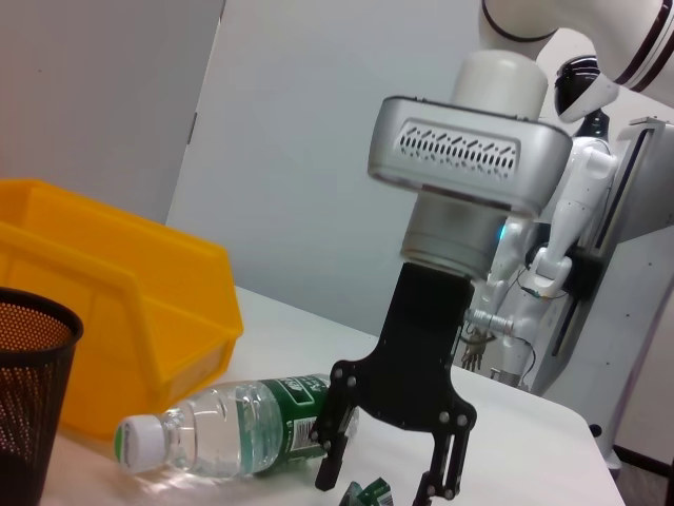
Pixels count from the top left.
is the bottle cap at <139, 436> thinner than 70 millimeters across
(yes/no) Yes.
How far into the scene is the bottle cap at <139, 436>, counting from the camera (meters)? ~0.37 meters.
